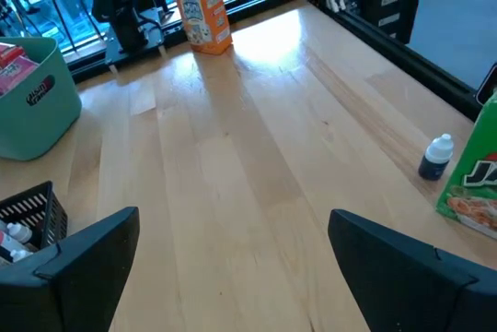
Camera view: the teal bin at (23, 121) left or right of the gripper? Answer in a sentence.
I'd say left.
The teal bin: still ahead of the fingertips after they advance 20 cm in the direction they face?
yep
